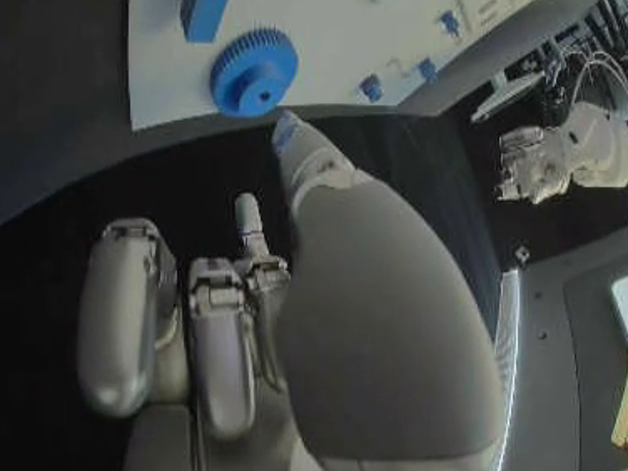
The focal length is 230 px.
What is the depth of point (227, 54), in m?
0.108
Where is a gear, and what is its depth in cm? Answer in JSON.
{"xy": [254, 70], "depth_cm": 11.9}
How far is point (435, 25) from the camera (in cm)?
17.1
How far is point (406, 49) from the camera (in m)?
0.199
